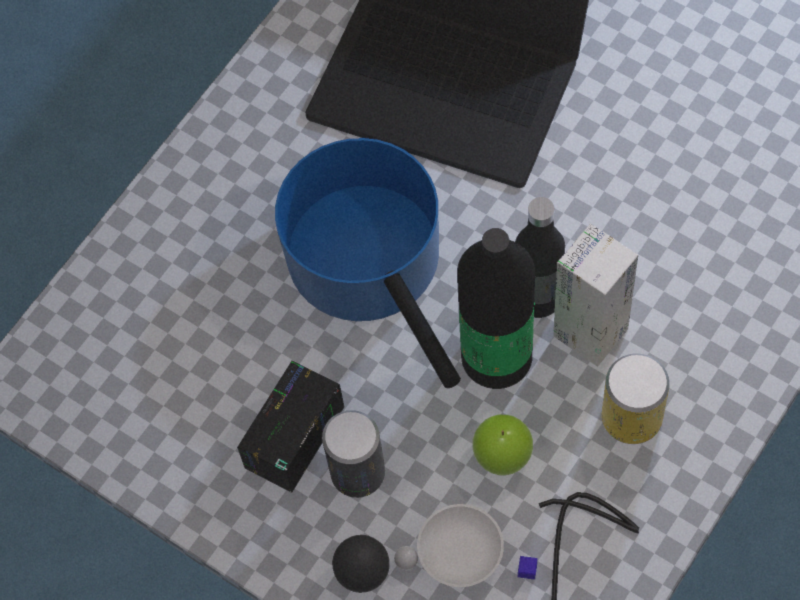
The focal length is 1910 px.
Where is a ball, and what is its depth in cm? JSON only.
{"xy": [406, 558], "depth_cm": 221.6}
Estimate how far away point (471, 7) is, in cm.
252.3
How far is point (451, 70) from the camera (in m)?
2.517
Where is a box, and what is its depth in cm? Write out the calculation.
Location: (290, 426)
Endpoints: (260, 476), (322, 375)
Apparent size = sqrt((322 - 260)^2 + (476 - 375)^2) = 119 px
True size: about 14.2 cm
Distance = focal length * true size / apparent size = 1910 * 14.2 / 119 = 227.9 cm
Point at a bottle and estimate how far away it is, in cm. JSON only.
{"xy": [543, 253], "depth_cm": 222.9}
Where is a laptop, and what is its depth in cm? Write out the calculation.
Location: (454, 79)
Endpoints: (346, 27), (562, 97)
Apparent size = sqrt((562 - 346)^2 + (97 - 27)^2) = 227 px
True size: about 30.7 cm
Distance = focal length * true size / apparent size = 1910 * 30.7 / 227 = 258.3 cm
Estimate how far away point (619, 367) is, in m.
2.216
